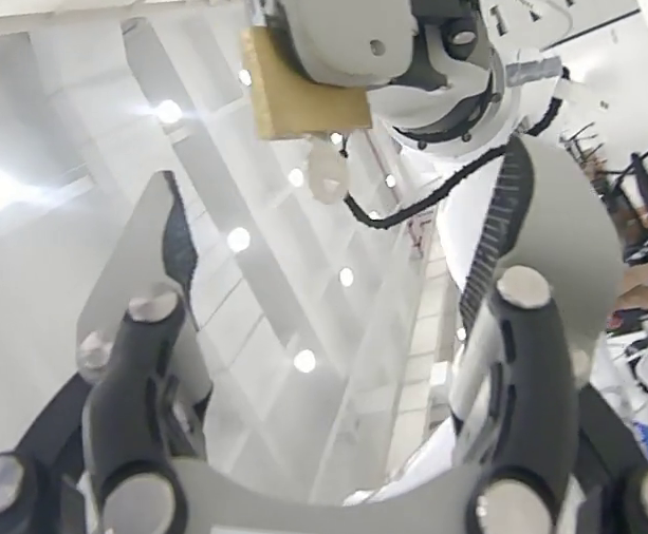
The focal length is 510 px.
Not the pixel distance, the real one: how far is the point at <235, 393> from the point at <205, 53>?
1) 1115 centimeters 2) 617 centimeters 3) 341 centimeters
3)
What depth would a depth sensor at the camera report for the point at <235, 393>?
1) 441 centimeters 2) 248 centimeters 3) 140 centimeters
1)
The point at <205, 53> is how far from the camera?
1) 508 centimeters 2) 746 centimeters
1)
